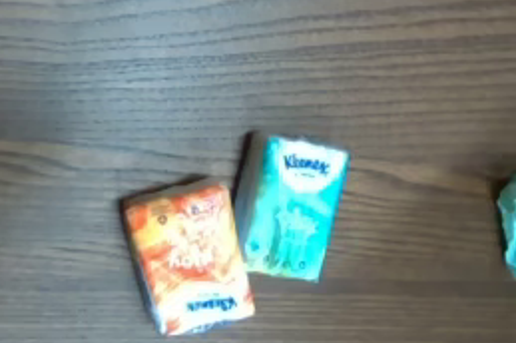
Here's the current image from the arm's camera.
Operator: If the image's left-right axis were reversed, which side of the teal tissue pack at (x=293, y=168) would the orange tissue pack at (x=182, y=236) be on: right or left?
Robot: Right
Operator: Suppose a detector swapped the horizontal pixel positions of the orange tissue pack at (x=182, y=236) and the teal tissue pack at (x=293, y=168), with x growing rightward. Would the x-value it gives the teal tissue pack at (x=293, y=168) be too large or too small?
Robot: Too small
